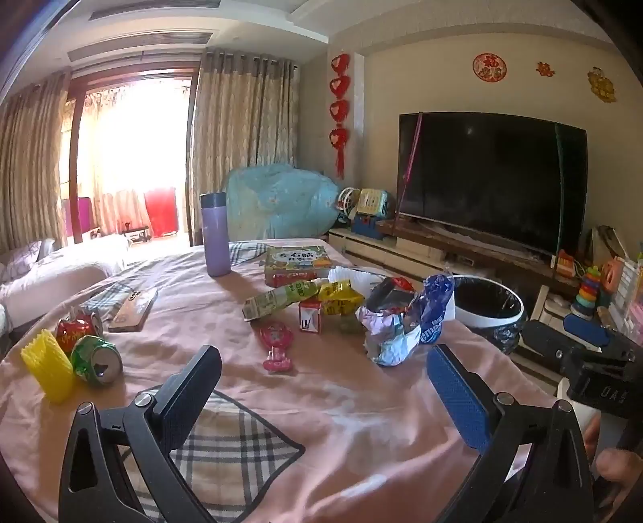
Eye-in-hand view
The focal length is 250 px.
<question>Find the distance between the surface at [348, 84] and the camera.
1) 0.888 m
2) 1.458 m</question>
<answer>2) 1.458 m</answer>
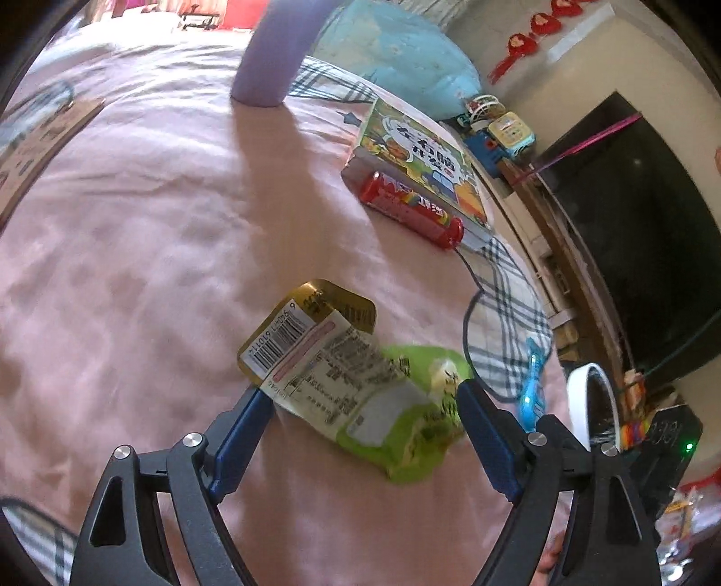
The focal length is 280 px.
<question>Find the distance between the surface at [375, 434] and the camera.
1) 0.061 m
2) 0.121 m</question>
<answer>2) 0.121 m</answer>
